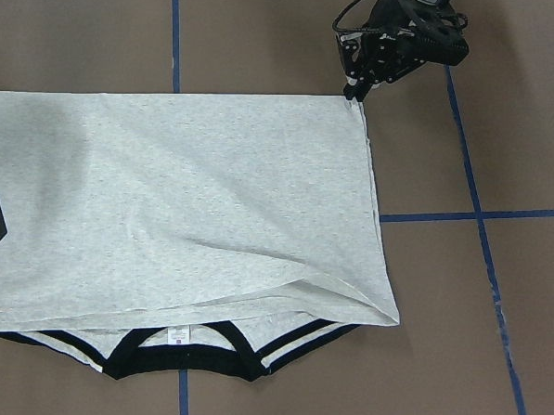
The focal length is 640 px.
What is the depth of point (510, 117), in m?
0.923
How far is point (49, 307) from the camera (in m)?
0.770
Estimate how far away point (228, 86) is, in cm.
92.2
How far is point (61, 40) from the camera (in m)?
0.944
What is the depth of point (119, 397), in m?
0.744
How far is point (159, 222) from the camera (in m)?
0.828
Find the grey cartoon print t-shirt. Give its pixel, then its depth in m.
(148, 234), 0.809 m
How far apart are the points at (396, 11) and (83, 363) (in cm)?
56.2
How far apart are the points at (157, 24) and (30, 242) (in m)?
0.369
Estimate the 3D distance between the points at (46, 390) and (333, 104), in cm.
52.0
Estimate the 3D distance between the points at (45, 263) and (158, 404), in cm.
21.8
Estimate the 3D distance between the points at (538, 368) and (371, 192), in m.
0.288
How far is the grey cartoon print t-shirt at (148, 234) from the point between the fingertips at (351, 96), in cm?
34.5
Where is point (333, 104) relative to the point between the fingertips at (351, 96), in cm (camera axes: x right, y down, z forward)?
-2.6, 1.2, -0.6
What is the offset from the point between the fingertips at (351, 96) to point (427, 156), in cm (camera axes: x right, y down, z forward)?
10.2, 8.5, -1.7
